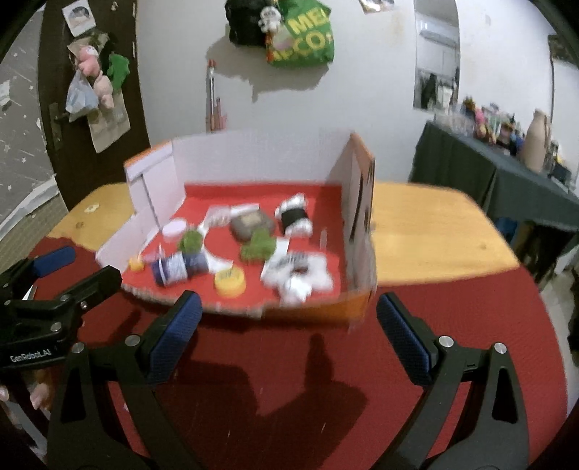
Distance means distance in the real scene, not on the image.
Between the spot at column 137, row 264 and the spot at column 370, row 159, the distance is 24 centimeters.
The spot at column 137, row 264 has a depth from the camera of 19 centimeters.
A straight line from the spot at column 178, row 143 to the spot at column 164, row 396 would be 28 centimeters long.
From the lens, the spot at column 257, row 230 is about 23 centimeters away.
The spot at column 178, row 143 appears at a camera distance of 25 centimeters.
